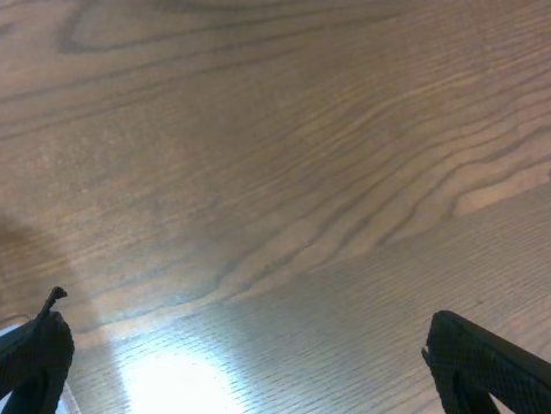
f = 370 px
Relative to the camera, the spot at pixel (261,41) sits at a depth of 13.0 inches.
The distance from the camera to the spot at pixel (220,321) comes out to 12.9 inches.
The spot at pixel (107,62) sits 12.2 inches from the camera.
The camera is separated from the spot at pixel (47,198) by 12.0 inches.
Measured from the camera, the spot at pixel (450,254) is 14.1 inches away.
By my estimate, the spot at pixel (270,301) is 13.1 inches from the camera.
